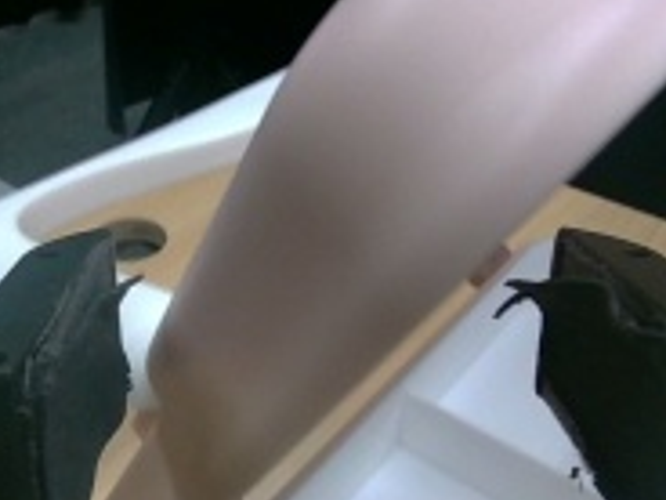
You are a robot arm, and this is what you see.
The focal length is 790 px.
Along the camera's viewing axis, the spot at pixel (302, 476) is 209 millimetres out.
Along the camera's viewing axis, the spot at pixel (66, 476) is 80 millimetres out.
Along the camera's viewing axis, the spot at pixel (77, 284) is 92 millimetres out.
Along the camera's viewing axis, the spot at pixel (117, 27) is 1351 millimetres out.
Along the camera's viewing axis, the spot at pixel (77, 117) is 2070 millimetres out.
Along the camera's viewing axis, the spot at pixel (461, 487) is 228 millimetres out.
